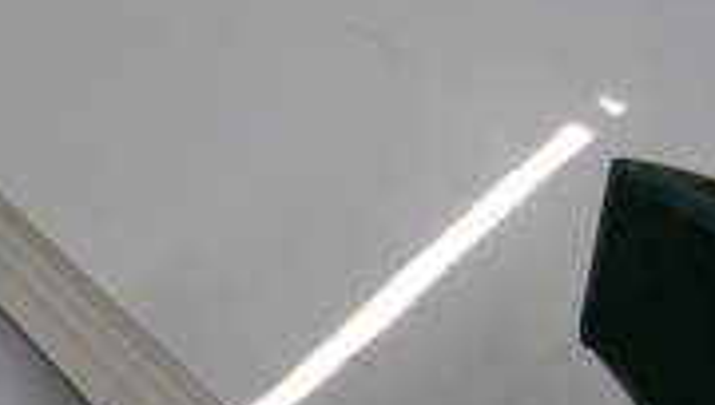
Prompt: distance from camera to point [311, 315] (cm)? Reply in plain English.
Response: I'd say 16.1 centimetres.

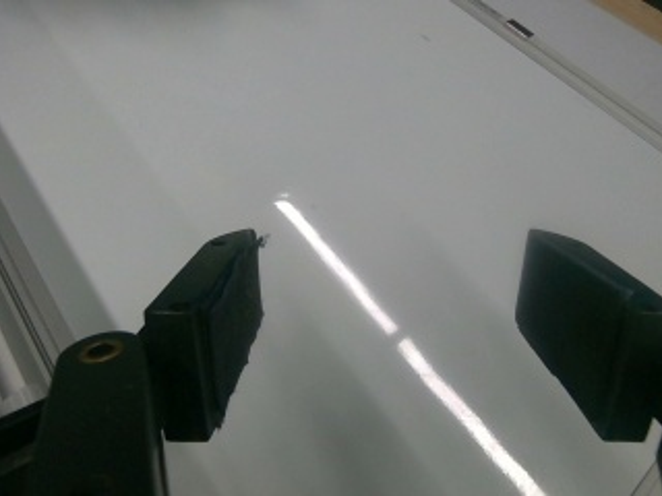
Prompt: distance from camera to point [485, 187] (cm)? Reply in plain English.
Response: I'd say 20.1 centimetres.

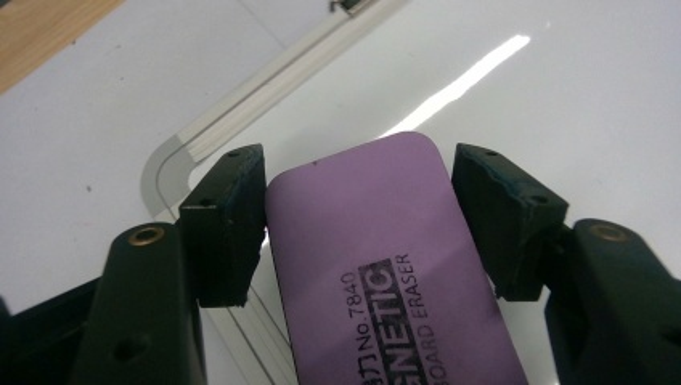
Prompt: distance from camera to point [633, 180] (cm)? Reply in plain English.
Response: I'd say 11.0 centimetres.

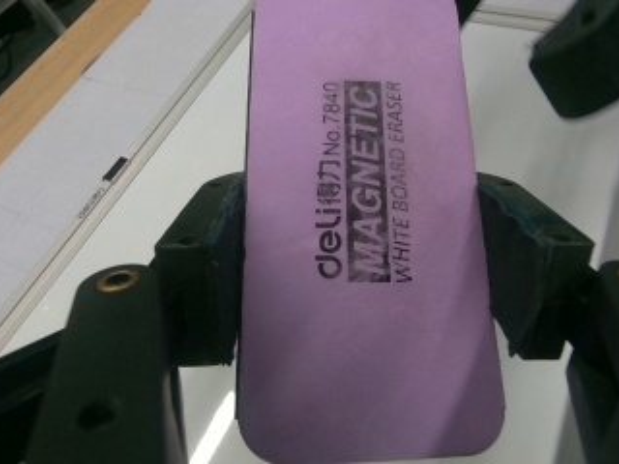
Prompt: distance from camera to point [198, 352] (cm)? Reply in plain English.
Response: I'd say 8.0 centimetres.

